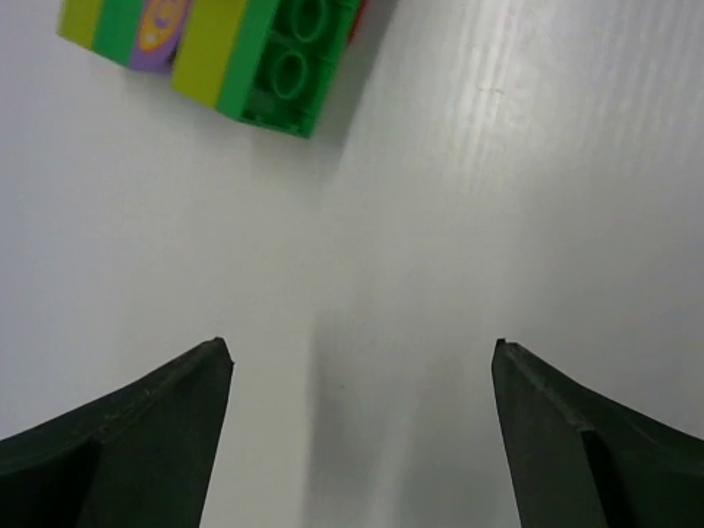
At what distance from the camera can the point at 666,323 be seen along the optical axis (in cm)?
16.9

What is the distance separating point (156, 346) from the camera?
0.232m

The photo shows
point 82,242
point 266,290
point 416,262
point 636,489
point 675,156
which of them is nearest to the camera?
point 636,489

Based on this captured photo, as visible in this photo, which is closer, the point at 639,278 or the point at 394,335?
the point at 639,278

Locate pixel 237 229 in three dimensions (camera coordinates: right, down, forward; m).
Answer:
(-0.042, -0.013, 0.212)

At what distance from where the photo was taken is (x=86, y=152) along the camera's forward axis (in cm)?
22.9

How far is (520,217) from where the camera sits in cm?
17.9

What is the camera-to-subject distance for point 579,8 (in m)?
0.165

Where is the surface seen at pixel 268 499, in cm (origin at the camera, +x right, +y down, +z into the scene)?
(-3.3, 9.4, 22.6)

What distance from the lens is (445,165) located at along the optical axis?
0.184m

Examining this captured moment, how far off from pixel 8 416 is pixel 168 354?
9.6cm

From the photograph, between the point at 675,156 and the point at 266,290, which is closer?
the point at 675,156

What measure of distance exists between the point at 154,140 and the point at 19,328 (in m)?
0.109

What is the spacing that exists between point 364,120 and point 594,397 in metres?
0.123

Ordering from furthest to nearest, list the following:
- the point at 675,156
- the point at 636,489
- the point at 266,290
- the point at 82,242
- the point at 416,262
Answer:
1. the point at 82,242
2. the point at 266,290
3. the point at 416,262
4. the point at 675,156
5. the point at 636,489

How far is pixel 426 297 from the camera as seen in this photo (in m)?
0.192

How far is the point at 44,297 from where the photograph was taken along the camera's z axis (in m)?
0.247

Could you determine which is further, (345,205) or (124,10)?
(345,205)

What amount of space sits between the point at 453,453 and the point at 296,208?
0.336 feet

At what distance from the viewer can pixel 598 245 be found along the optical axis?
17.2cm

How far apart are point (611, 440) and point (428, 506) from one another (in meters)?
0.141

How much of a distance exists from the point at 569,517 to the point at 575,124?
12.1 centimetres

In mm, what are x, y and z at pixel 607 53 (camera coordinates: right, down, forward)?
(75, -62, 164)
